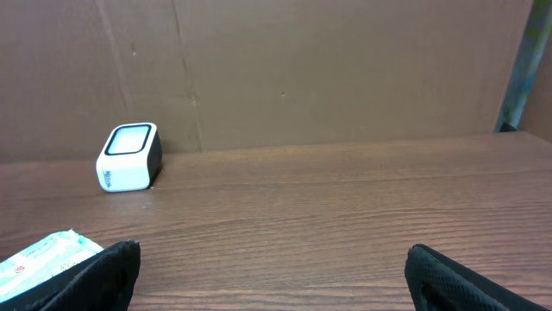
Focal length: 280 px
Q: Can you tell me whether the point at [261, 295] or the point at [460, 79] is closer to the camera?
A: the point at [261, 295]
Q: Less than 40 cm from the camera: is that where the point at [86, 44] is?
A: no
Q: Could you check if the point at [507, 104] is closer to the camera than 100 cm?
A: yes
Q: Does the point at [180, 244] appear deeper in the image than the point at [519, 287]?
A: yes
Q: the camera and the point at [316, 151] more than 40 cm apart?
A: yes
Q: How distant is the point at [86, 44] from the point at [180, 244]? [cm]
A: 46 cm
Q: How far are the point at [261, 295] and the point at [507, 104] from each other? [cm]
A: 67 cm
